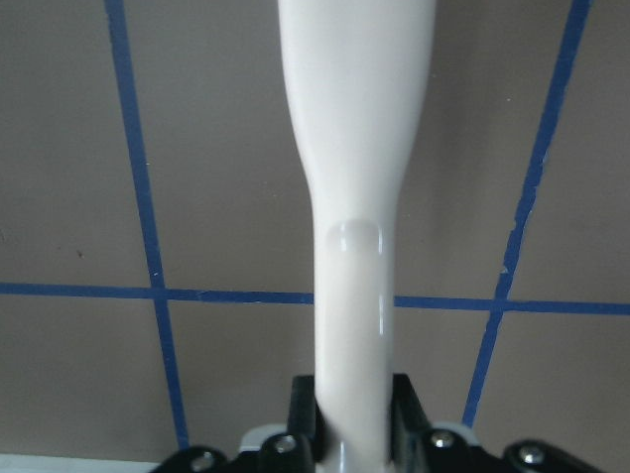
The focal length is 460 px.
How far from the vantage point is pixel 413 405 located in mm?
134

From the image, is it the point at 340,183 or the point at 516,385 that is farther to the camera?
the point at 516,385

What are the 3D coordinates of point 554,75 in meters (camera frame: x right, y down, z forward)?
(0.129, -0.087, 0.244)

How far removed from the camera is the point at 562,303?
1.037 feet

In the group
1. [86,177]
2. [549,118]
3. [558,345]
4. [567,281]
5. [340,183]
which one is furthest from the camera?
[558,345]

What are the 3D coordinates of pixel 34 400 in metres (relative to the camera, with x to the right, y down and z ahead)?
(-0.233, 0.136, 0.383)

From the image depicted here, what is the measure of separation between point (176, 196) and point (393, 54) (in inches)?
7.70

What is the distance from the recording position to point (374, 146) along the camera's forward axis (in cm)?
13.3

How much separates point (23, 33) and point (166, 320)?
19.9 cm

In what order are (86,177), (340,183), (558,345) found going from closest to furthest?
(340,183), (86,177), (558,345)

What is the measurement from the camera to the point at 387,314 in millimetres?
142

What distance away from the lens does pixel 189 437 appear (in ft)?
1.305

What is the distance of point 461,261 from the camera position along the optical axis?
0.302 m

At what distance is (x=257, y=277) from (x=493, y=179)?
16.4cm

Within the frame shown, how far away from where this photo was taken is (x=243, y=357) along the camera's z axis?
35.1cm

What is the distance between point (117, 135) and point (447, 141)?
0.632ft

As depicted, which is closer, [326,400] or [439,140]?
[326,400]

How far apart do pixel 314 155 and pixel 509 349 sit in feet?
0.878

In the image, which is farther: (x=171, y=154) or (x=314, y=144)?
(x=171, y=154)

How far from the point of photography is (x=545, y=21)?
0.231 m

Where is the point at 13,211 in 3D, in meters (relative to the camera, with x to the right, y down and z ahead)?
(-0.195, -0.016, 0.297)

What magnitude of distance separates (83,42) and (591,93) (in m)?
0.276

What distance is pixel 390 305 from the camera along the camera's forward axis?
144 mm
